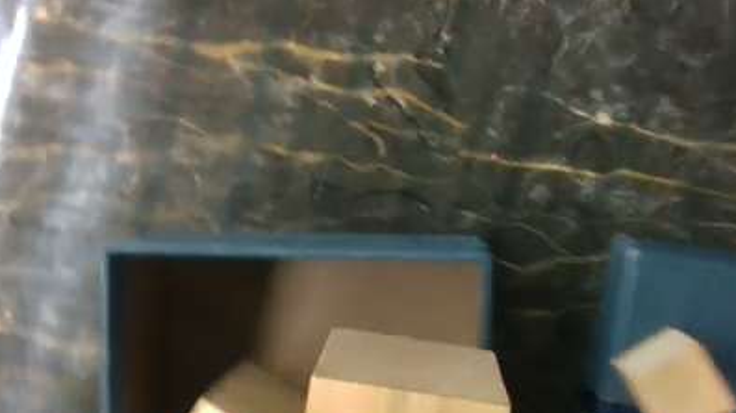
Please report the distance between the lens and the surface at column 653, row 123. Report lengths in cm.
36
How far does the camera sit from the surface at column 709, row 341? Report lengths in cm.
33
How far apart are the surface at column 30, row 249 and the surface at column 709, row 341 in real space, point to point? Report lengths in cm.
30
